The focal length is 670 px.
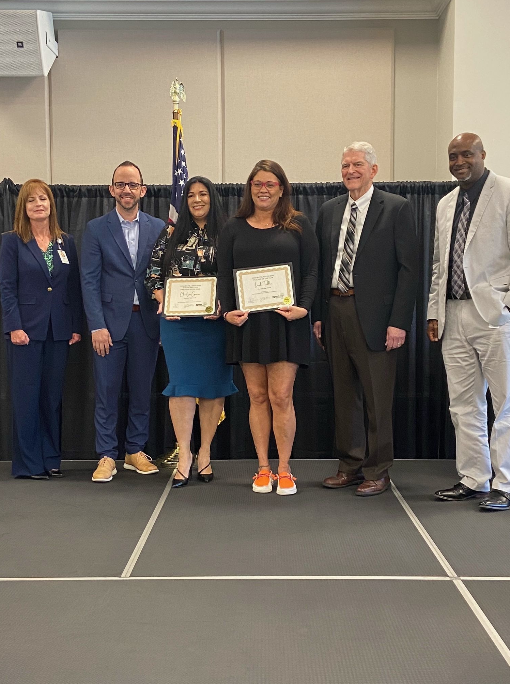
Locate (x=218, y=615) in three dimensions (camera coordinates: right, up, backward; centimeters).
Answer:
(-12, -86, -212)

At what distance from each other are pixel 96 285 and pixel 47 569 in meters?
1.72

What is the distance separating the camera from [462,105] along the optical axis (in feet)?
15.3

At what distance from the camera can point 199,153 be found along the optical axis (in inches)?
203

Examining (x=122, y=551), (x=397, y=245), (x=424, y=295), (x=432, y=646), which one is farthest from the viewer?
(x=424, y=295)

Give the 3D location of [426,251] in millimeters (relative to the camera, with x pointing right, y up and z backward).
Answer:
(1135, 597, -4458)

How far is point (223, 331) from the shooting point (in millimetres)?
3609

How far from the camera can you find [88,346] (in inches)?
177

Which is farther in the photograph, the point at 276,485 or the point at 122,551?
the point at 276,485

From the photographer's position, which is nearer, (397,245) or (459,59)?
(397,245)

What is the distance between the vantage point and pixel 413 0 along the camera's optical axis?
492cm

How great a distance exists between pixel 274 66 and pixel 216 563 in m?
3.88

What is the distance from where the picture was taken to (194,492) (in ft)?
11.6

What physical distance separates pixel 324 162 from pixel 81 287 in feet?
7.42

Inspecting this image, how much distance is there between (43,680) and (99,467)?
2.08m

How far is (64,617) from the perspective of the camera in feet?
6.97

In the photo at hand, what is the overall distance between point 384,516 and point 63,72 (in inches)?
159

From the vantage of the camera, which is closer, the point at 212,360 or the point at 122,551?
the point at 122,551

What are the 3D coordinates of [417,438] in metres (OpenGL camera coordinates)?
(1.09, -0.65, -4.54)

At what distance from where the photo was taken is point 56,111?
5124mm

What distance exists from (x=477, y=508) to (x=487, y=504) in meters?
0.08

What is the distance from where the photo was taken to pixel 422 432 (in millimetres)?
4493

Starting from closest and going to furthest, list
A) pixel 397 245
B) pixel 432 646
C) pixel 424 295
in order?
pixel 432 646 → pixel 397 245 → pixel 424 295
